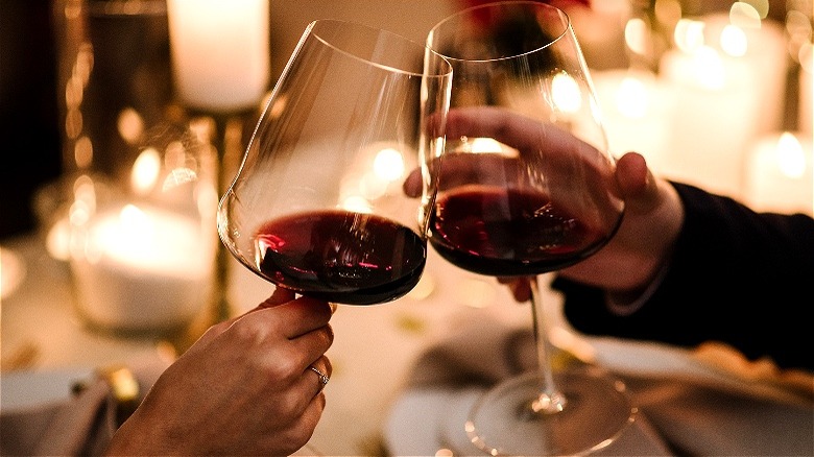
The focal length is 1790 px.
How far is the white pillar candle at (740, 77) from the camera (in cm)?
162.8
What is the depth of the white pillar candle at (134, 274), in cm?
116.5
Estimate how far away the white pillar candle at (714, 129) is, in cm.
148.4
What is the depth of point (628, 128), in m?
1.393
